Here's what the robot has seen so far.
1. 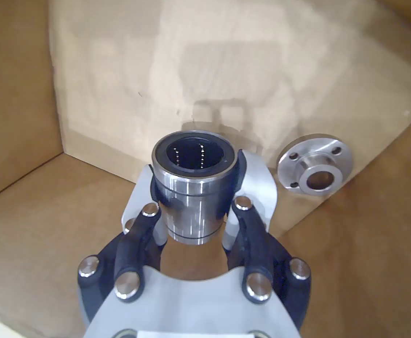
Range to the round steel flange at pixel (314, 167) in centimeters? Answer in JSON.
{"value_cm": 13.0}

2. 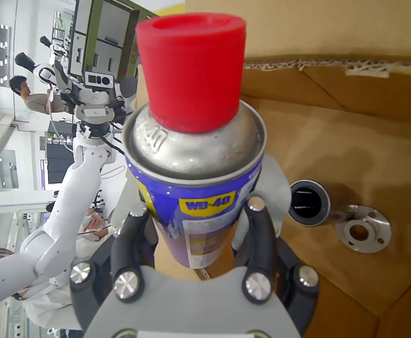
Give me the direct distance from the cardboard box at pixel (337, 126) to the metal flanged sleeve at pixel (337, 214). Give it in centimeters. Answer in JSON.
{"value_cm": 11.2}

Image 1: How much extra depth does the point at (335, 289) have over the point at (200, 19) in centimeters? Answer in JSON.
{"value_cm": 2.6}

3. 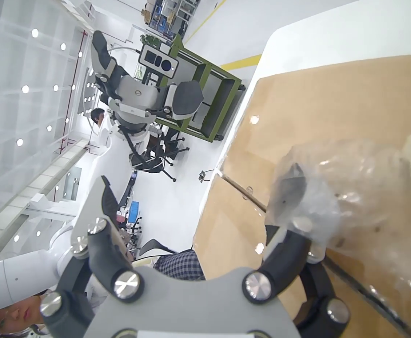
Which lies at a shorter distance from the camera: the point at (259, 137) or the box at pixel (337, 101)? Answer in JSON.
{"value": "box at pixel (337, 101)"}

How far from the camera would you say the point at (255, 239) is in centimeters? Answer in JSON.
{"value_cm": 14.7}

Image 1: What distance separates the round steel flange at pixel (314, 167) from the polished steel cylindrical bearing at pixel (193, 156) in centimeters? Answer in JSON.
{"value_cm": 9.1}

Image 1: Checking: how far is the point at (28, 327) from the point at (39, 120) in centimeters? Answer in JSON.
{"value_cm": 16.7}

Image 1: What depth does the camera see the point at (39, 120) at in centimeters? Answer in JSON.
{"value_cm": 15.3}

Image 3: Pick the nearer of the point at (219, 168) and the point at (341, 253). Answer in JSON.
{"value": "point at (341, 253)"}

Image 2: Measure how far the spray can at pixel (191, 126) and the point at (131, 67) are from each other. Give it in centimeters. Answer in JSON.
{"value_cm": 168.5}

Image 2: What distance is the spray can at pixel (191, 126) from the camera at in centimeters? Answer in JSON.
{"value_cm": 5.9}

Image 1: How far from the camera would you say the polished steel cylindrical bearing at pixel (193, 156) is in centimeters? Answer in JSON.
{"value_cm": 12.1}

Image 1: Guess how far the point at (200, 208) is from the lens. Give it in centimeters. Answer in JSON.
{"value_cm": 9.9}

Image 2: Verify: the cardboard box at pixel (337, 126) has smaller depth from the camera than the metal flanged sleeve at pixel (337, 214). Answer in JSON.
{"value": false}

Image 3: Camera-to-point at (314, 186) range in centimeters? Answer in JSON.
{"value_cm": 8.1}

